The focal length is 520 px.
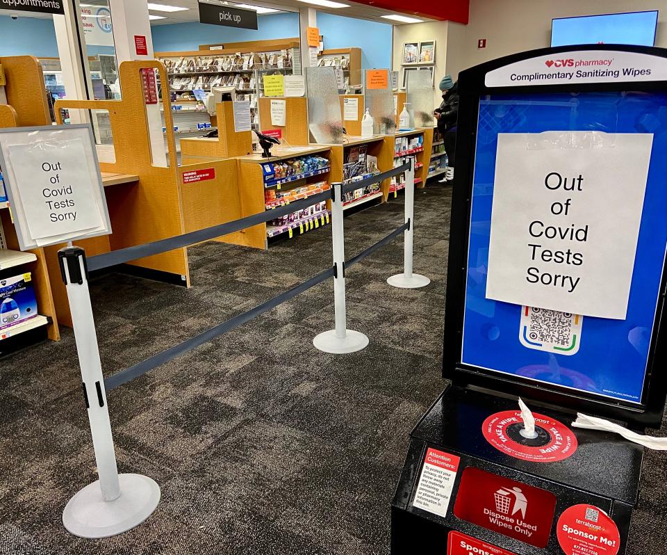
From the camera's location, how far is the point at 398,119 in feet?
27.3

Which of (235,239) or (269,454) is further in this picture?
(235,239)

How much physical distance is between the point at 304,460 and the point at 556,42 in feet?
30.1

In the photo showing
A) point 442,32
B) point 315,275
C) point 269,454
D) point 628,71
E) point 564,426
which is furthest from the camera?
point 442,32

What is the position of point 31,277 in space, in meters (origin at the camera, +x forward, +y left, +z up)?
(3.28, 1.90, 0.00)

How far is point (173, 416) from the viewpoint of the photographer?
2.54m

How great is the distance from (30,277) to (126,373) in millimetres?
1788

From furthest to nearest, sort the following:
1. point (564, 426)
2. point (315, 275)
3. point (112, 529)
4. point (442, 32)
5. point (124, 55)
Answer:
1. point (442, 32)
2. point (124, 55)
3. point (315, 275)
4. point (112, 529)
5. point (564, 426)

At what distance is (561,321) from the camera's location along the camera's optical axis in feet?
4.62

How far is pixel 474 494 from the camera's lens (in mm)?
1354

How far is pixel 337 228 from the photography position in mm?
2986

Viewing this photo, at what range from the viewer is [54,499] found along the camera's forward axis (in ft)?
6.55

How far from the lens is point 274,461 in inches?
86.0

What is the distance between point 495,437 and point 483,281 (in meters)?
0.43

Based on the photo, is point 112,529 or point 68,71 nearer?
point 112,529

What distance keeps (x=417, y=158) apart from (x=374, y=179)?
204 inches

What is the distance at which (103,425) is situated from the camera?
184cm

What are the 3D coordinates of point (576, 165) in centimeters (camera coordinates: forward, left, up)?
(128, -60, 28)

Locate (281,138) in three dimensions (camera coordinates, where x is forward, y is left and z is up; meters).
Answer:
(6.23, 0.63, 1.66)

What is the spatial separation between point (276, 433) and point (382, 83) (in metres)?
5.90

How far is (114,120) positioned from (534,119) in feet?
12.3

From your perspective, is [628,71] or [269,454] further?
[269,454]

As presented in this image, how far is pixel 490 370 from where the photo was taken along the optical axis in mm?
1549
